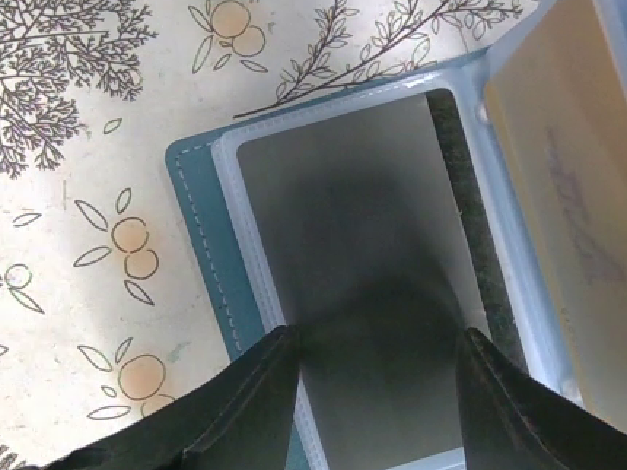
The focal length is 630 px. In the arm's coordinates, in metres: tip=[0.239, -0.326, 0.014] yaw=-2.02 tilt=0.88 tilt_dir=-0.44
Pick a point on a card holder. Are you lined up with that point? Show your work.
Card holder: at (204, 248)
Where the gripper would land if lowered straight down: (379, 339)
Error right in the image: about -0.045 m
Error up in the image: about 0.022 m
Image right, in the arm's axes = (cos(yaw), sin(yaw)) = (cos(-2.02), sin(-2.02)) = (-0.434, -0.901)
Image up, in the arm's axes = (-sin(yaw), cos(yaw)) = (0.901, -0.434)
Move = error right * image right + error up * image up = -0.045 * (-0.434, -0.901) + 0.022 * (0.901, -0.434) = (0.039, 0.031) m
New position = tip + move = (0.239, -0.326) + (0.039, 0.031) = (0.278, -0.295) m
Distance to move = sqrt(0.039^2 + 0.031^2) = 0.050 m
Lined up (within 0.02 m)? 0.050 >= 0.02, so no
